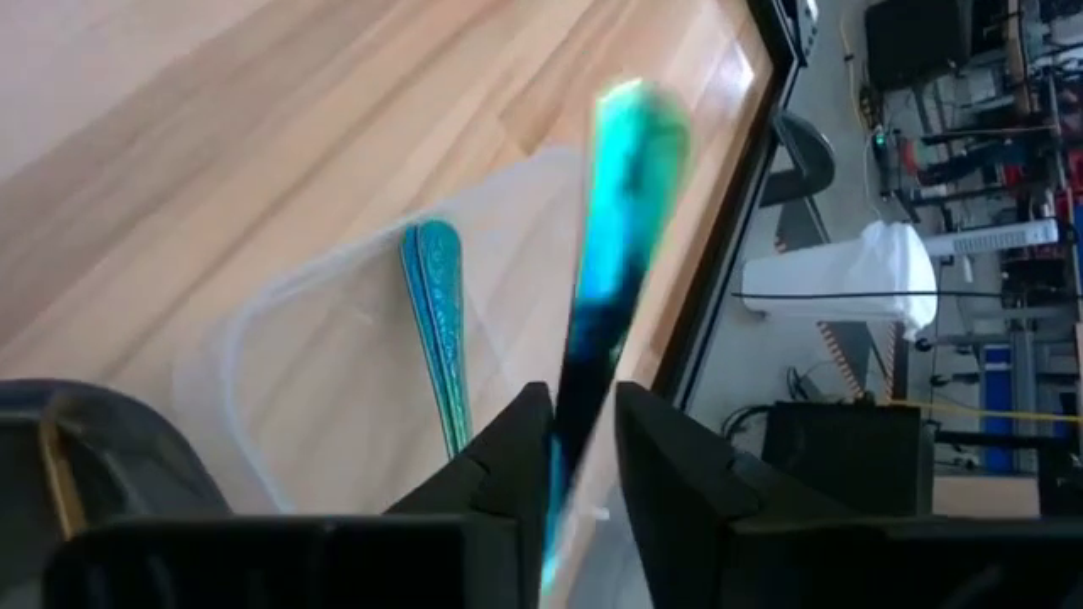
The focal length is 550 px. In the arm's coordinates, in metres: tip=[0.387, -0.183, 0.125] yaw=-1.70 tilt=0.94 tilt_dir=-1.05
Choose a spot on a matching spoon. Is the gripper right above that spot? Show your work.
Matching spoon: pixel (437, 305)
Going straight down, the gripper lands at: (307, 397)
Error right in the image ~ 0.038 m
Error up in the image ~ 0.035 m
Image right, in the arm's axes = (cos(yaw), sin(yaw)) = (cos(-1.70), sin(-1.70)) = (-0.129, -0.992)
Image up, in the arm's axes = (-sin(yaw), cos(yaw)) = (0.992, -0.129)
Move = error right * image right + error up * image up = 0.038 * (-0.129, -0.992) + 0.035 * (0.992, -0.129) = (0.030, -0.042) m
Goal = tip + move = (0.387, -0.183) + (0.030, -0.042) = (0.417, -0.225) m
Length of the move = sqrt(0.030**2 + (-0.042)**2) = 0.052 m
Lined up (within 0.02 m)? 0.052 >= 0.02, so no
